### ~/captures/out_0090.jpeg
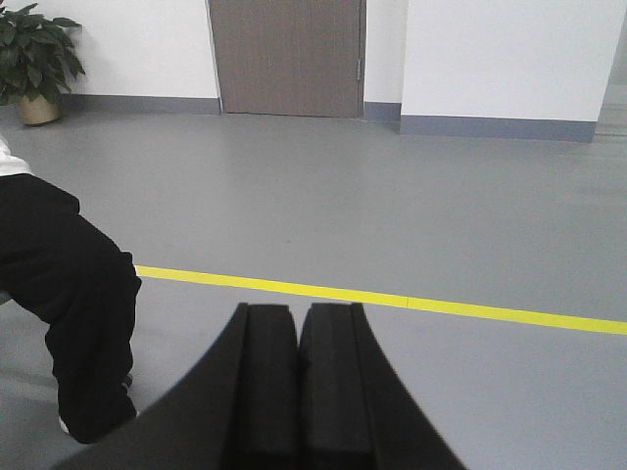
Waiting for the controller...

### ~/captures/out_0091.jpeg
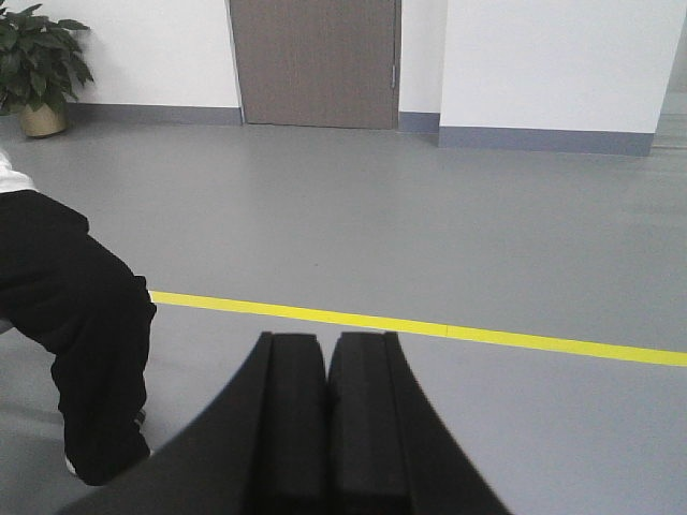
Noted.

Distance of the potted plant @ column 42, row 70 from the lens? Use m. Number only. 2.94
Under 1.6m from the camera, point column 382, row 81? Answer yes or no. No
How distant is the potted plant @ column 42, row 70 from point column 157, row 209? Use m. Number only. 1.38
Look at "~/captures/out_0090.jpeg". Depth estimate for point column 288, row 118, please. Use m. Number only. 3.03
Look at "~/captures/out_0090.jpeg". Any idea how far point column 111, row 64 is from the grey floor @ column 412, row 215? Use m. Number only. 2.37
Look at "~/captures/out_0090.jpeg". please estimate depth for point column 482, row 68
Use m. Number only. 2.44
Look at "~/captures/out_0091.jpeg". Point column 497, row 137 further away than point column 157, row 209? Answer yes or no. Yes
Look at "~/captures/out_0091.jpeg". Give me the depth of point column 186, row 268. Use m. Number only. 1.81
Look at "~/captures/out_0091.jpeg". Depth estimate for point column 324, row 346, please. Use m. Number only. 1.41
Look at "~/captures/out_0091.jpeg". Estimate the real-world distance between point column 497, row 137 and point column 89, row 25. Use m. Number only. 2.41
